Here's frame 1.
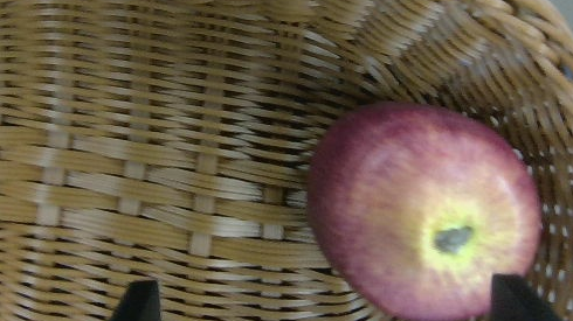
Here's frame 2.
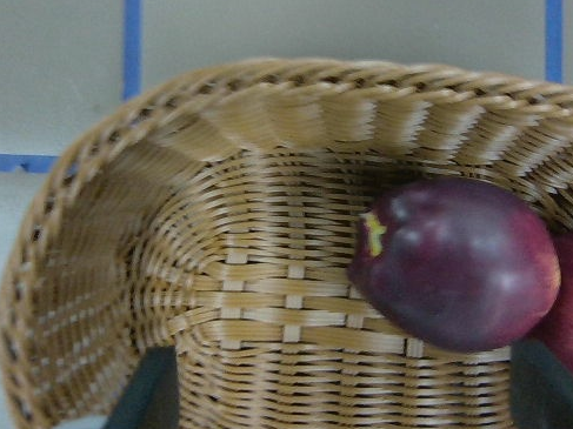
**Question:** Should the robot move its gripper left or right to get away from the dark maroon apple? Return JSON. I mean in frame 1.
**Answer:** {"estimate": "left"}

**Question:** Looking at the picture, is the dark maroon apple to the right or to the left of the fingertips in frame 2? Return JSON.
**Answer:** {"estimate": "right"}

